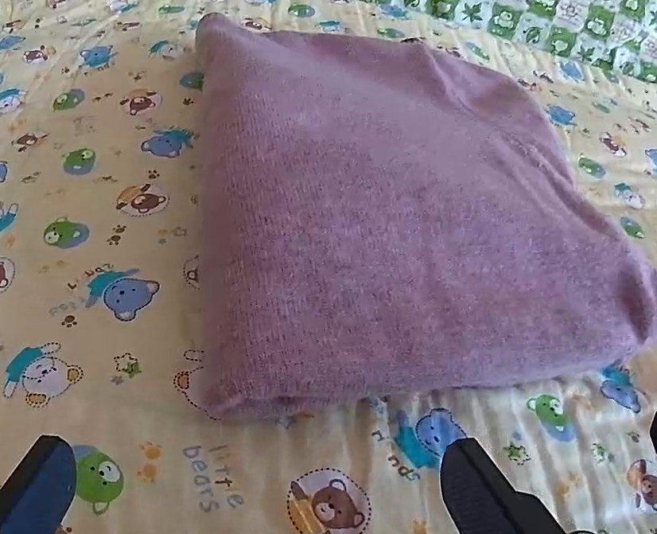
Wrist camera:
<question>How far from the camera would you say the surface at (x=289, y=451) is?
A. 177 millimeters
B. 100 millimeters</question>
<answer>A</answer>
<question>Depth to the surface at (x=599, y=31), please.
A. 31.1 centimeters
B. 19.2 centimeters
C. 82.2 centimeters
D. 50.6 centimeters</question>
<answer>D</answer>
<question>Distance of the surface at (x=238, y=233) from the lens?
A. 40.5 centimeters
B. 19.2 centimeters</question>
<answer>B</answer>
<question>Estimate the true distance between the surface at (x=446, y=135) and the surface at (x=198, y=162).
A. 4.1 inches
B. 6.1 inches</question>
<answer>B</answer>
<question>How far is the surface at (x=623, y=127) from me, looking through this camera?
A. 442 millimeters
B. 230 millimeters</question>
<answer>A</answer>
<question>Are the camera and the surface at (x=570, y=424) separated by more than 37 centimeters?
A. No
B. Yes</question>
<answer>A</answer>
